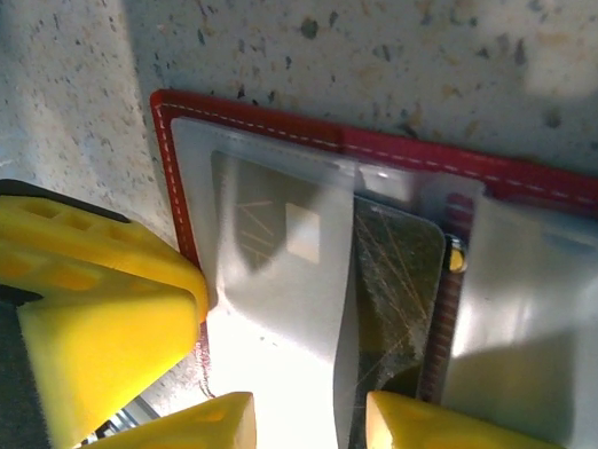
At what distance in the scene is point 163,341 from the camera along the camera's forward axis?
0.349ft

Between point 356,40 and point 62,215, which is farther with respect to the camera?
point 62,215

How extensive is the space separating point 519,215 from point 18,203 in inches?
4.98

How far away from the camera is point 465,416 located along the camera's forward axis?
75mm

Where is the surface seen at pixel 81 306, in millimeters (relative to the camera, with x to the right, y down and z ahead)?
(-44, 17, 90)

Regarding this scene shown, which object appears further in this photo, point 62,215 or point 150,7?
point 62,215

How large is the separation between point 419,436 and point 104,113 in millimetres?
128

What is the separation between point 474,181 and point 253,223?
5.0cm

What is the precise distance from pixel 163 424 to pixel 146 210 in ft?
0.29

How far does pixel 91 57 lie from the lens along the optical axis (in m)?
0.13

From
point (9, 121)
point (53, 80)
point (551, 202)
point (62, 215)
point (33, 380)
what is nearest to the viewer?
point (551, 202)

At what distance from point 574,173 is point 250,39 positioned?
0.06 metres

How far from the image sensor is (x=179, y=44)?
10.3 centimetres

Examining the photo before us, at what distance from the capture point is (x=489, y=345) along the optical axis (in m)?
0.07

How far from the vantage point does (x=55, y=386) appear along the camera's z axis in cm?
8.8

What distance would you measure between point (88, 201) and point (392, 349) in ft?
0.47

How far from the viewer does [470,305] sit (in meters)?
0.07

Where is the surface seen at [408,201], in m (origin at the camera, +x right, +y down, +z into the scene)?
(0.017, -0.004, 0.071)

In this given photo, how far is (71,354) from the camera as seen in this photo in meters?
0.09

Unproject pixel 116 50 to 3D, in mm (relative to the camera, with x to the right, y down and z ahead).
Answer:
(-49, -47, 123)

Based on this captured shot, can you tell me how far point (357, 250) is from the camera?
0.264 ft

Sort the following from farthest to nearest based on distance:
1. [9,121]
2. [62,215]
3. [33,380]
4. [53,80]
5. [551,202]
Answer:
1. [9,121]
2. [53,80]
3. [62,215]
4. [33,380]
5. [551,202]

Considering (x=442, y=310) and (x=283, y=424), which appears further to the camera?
(x=283, y=424)
